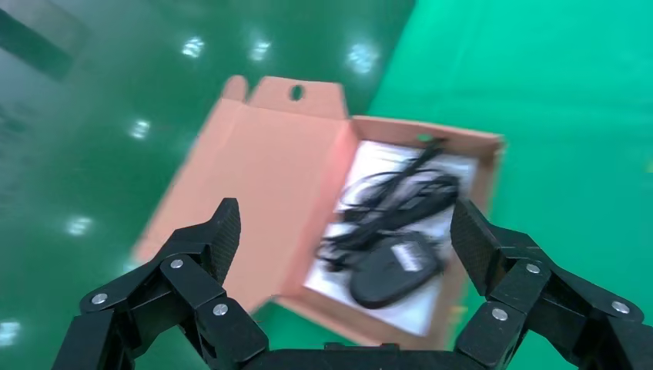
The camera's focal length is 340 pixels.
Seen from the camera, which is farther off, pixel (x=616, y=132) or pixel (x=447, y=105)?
pixel (x=447, y=105)

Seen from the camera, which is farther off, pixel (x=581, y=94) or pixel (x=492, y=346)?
pixel (x=581, y=94)

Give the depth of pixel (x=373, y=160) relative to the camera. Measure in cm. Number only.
41.3

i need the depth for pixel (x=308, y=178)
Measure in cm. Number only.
39.4

